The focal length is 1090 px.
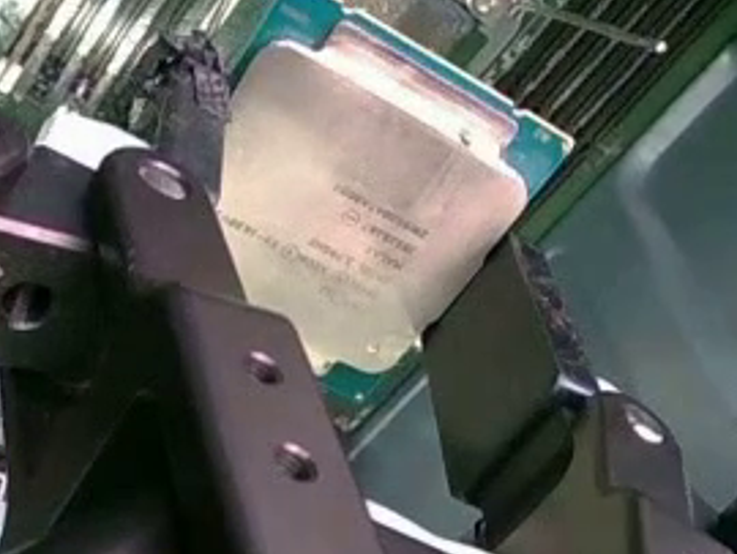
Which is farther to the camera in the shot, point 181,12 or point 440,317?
point 181,12

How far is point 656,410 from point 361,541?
0.684ft

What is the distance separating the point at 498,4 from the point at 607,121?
0.051 metres

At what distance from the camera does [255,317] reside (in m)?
0.094

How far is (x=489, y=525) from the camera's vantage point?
0.129 metres

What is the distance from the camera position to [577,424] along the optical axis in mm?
128

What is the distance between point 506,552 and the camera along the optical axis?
0.121 meters

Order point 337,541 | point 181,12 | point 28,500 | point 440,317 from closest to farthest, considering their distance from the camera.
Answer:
point 337,541
point 28,500
point 440,317
point 181,12

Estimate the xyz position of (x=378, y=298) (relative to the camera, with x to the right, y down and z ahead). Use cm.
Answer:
(0.1, 0.3, 15.6)

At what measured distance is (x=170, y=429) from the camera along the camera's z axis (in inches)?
3.24

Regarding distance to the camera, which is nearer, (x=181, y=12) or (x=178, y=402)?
(x=178, y=402)

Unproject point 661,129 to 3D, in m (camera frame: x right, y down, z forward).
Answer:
(0.088, -0.045, 0.337)

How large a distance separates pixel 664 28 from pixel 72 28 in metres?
0.171

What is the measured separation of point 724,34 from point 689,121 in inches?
1.05

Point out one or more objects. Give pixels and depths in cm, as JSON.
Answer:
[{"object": "cpu", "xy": [364, 216], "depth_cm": 14.8}]

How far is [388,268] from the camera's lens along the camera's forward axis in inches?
6.03

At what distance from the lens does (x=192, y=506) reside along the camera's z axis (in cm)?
7.6

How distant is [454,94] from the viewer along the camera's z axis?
143mm
